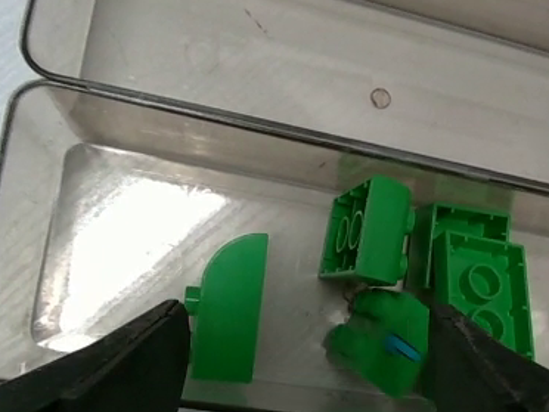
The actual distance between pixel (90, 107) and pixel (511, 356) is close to 13 cm.
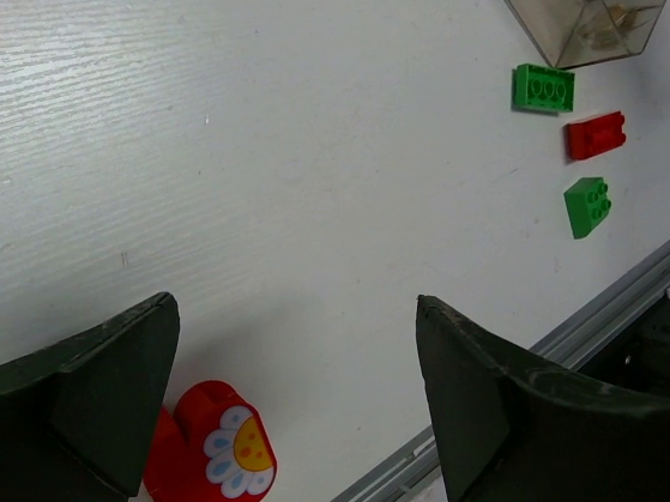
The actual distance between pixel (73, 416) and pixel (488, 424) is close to 8 cm.
